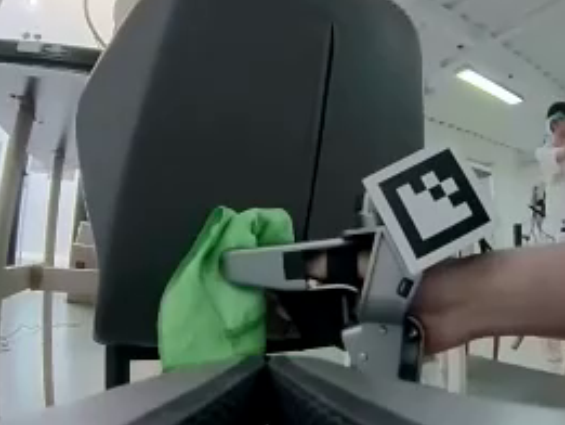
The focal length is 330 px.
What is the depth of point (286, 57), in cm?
29.3
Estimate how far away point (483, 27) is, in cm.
253.9
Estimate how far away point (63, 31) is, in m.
3.496
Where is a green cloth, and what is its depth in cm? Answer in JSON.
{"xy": [208, 317], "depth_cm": 24.1}
